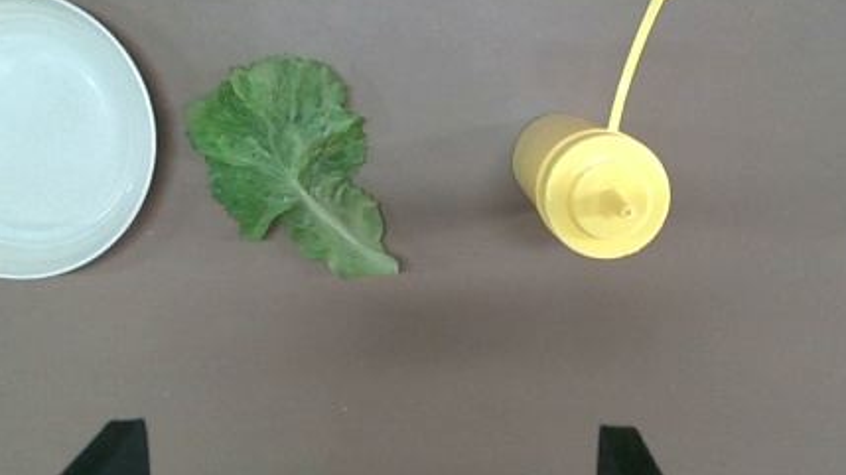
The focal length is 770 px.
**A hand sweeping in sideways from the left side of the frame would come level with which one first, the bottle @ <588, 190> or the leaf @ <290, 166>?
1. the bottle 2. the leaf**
2

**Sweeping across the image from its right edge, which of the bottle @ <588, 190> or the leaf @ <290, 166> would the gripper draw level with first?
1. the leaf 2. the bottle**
2

